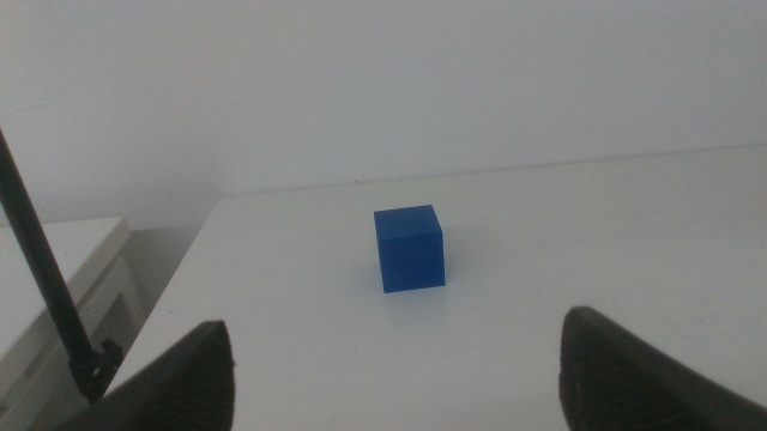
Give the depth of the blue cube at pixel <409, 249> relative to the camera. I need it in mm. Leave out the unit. 419
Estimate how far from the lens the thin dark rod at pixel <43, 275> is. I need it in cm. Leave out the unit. 41.0
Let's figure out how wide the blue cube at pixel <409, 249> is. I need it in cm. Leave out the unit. 4.9
